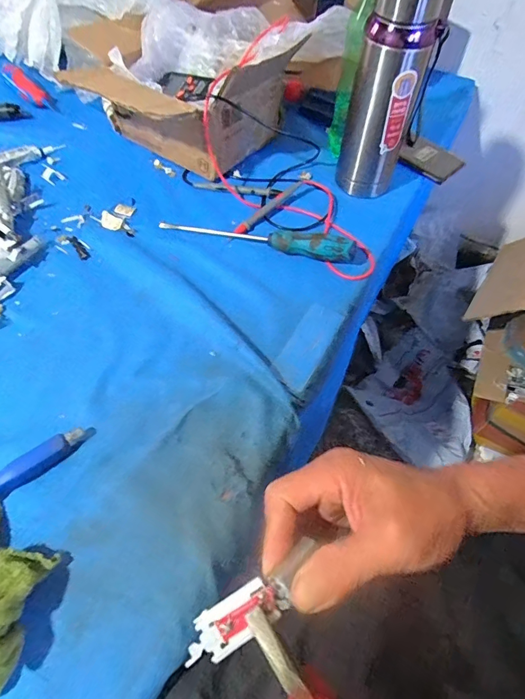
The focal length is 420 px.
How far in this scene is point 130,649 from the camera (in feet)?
1.004

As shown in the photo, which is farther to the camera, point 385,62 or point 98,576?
point 385,62

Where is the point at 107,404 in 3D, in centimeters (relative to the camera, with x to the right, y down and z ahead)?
(-15.0, 5.3, 40.8)

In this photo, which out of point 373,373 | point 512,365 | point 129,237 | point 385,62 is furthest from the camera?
point 373,373

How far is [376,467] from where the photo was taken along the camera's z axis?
25.6 centimetres

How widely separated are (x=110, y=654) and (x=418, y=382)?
0.959 metres

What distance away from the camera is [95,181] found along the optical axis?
60.2 centimetres

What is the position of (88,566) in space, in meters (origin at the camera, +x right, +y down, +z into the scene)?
(-0.139, 0.173, 0.336)

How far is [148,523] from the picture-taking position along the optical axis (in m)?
0.356

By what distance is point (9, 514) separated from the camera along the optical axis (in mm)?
354

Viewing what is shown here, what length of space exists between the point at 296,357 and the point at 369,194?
28.7cm

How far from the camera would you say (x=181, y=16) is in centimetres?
63.0

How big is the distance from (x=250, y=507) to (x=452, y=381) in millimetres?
869

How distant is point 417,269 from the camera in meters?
1.005

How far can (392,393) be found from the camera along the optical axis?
3.671 feet

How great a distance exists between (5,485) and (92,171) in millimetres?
455

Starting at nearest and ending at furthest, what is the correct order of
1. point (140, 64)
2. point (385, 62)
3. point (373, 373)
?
point (385, 62)
point (140, 64)
point (373, 373)

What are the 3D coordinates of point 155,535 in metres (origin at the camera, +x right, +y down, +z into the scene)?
(-0.089, 0.154, 0.350)

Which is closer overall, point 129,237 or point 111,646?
point 111,646

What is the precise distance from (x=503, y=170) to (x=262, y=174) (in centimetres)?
58.1

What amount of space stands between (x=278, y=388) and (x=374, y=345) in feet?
2.313

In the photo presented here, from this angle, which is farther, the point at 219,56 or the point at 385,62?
the point at 219,56

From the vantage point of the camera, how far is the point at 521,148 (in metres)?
0.829
